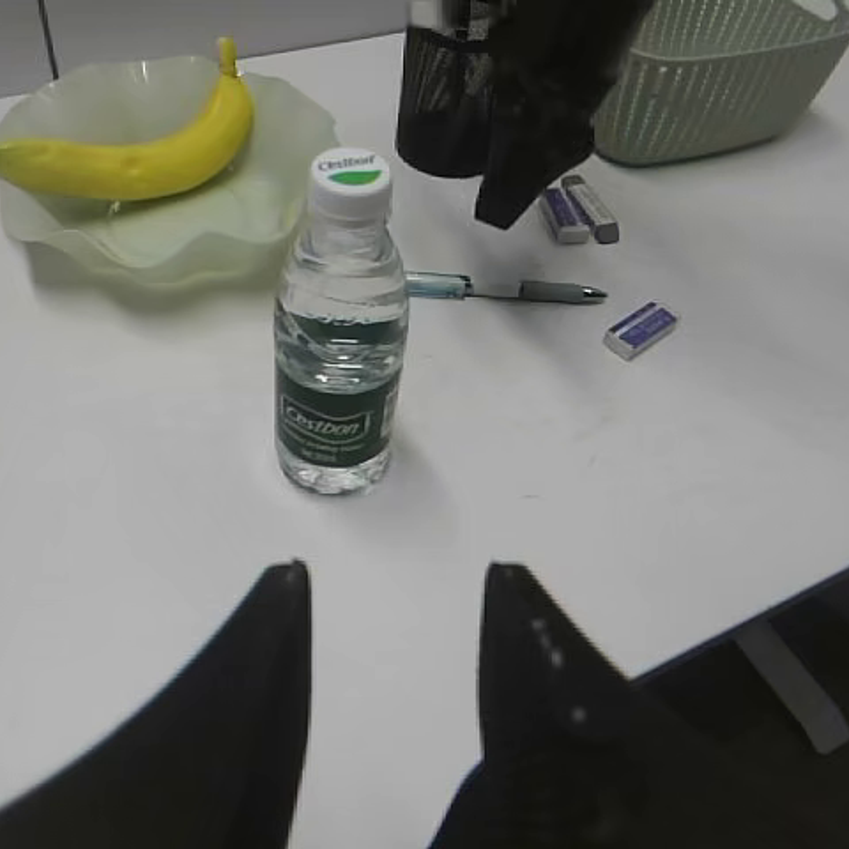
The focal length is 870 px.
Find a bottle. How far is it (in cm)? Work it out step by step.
Pixel: (336, 338)
Edges: (275, 313), (407, 329)
Span in pixels = sqrt((407 - 275)^2 + (329 - 313)^2) = 133 px
Real span ≈ 5.5 cm
Distance = focal length * real span / span in pixels = 870 * 5.5 / 133 = 36.0 cm
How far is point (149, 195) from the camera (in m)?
0.563
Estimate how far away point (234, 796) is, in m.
0.069
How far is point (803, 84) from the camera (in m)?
0.626
